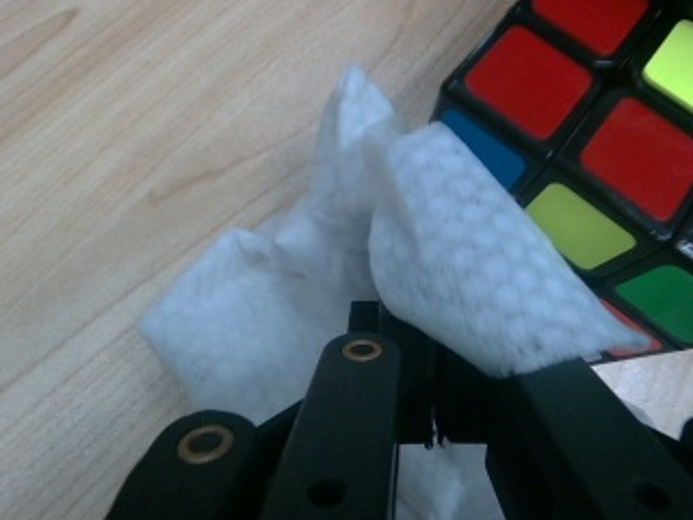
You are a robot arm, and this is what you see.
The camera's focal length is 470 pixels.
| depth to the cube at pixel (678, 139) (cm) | 6.2 |
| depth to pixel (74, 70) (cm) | 12.9 |
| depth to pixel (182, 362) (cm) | 9.7 |
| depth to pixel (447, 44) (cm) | 13.5 |
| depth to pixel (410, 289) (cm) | 6.2 |
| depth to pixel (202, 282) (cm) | 10.1 |
